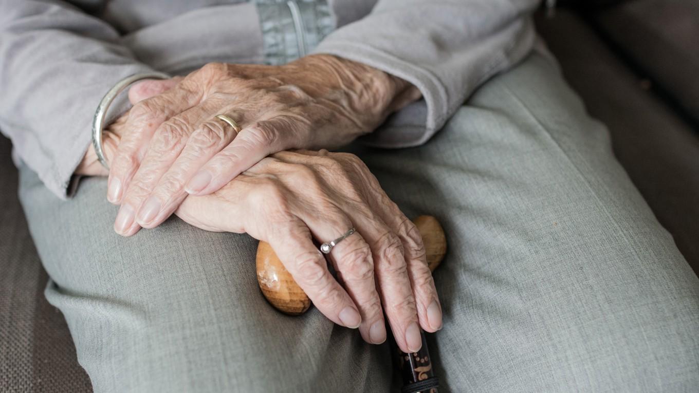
The z-distance from the camera to the silver bangle bracelet is 0.453 m.
